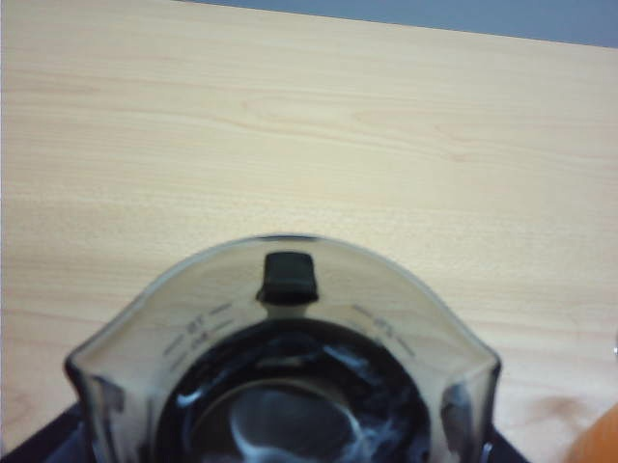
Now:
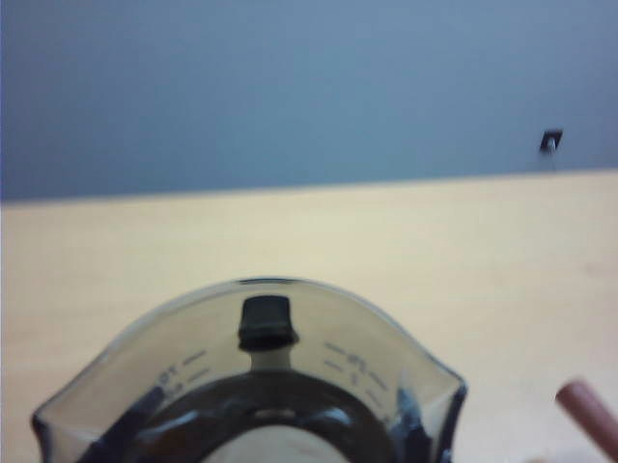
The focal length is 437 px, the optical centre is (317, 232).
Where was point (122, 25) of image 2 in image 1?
out of view
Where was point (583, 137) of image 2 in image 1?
out of view
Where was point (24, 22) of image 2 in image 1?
out of view
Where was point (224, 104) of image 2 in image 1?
out of view
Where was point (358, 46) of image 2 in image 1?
out of view
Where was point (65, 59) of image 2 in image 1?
out of view
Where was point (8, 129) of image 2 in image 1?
out of view
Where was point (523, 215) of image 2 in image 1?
out of view
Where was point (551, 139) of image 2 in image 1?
out of view
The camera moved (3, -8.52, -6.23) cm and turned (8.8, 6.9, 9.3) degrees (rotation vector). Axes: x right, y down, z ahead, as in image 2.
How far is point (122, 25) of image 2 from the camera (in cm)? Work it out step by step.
Match in image 1: out of view, so can't triangulate
Depth ≈ 126.8 cm
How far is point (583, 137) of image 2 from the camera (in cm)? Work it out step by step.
Match in image 1: out of view, so can't triangulate
Depth ≈ 191.7 cm
